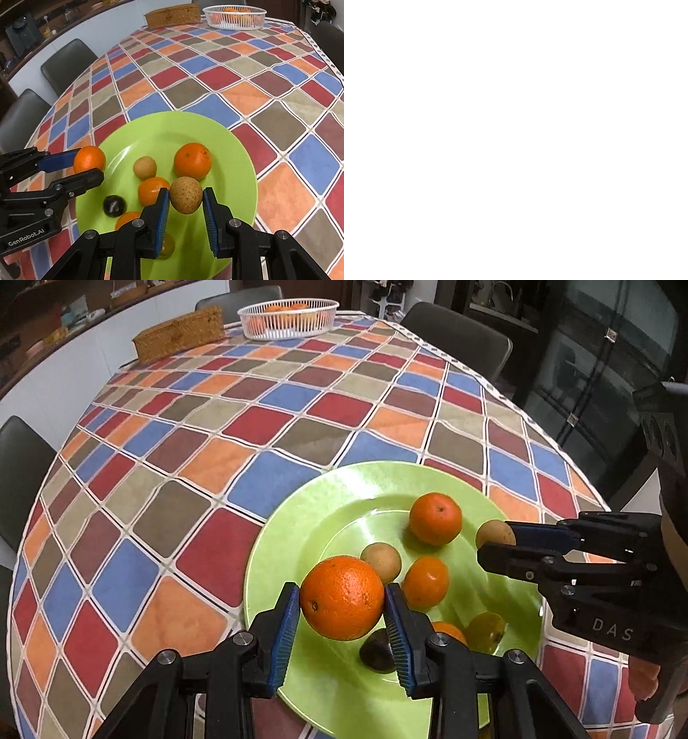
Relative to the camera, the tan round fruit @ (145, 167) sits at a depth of 17.6cm.
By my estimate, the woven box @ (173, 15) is 59.0cm from the camera.
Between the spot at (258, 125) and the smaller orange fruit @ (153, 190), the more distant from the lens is the spot at (258, 125).
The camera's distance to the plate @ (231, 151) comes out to 17.0cm.
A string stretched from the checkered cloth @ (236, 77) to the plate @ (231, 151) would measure 17.9cm.
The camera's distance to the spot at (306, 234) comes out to 10.4cm.
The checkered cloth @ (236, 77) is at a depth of 27.6cm.
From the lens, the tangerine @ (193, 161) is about 15.5cm away.
